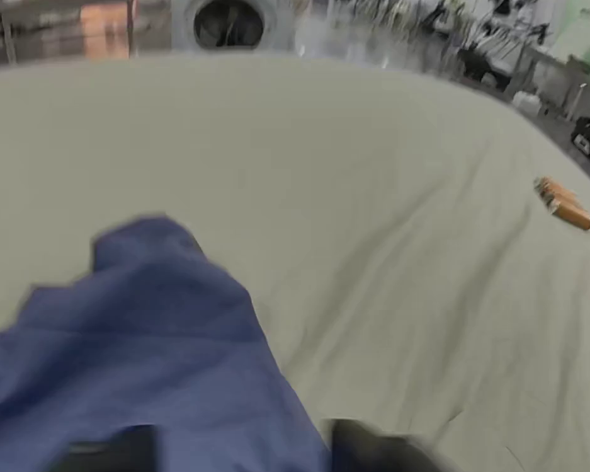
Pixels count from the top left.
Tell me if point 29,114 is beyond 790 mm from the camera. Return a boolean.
false
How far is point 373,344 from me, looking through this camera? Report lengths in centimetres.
~21.1 cm
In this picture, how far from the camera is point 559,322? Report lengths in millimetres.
~254 mm
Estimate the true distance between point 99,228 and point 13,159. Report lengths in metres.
~0.196 m
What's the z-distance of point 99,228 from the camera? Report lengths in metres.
~0.252 m
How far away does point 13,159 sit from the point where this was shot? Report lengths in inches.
~12.5 in
